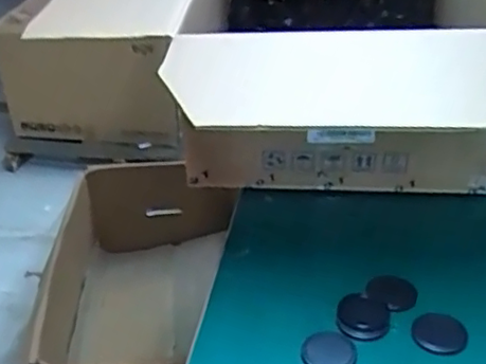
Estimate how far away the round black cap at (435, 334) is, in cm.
65.6
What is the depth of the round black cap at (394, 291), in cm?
70.3
